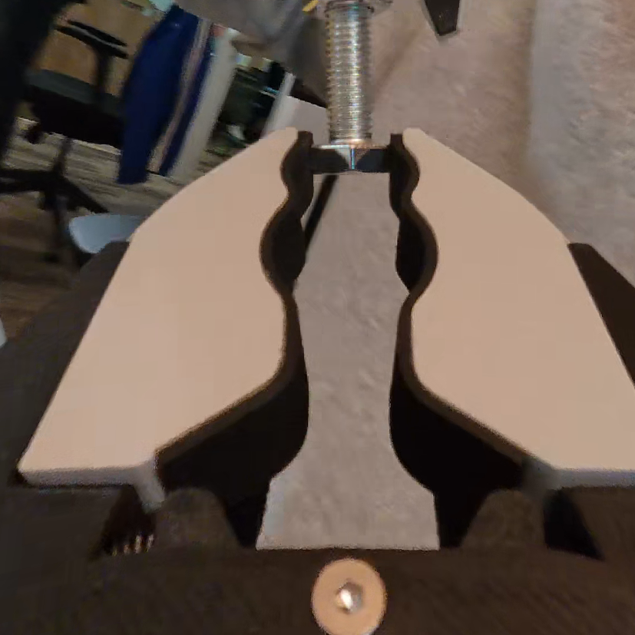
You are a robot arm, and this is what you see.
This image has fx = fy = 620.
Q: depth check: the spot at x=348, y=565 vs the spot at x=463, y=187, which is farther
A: The spot at x=463, y=187 is the more distant one.
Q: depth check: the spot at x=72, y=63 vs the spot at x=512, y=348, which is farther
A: The spot at x=72, y=63 is the more distant one.
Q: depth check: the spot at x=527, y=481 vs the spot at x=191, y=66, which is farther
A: The spot at x=191, y=66 is the more distant one.
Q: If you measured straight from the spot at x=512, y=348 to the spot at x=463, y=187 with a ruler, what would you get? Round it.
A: Around 4 centimeters, point to point.
